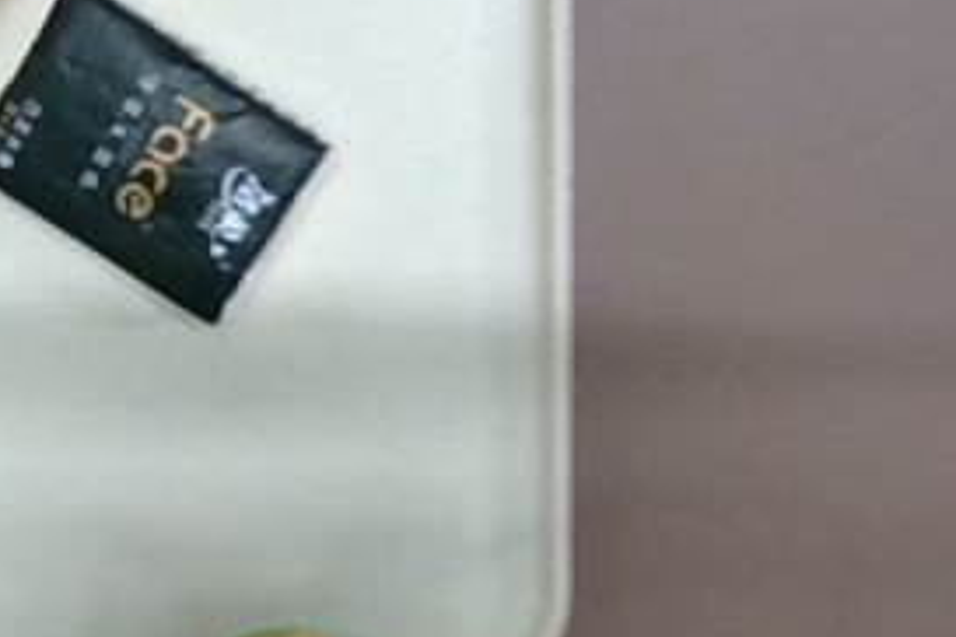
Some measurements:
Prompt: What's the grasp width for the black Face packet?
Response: Around 7.0cm.

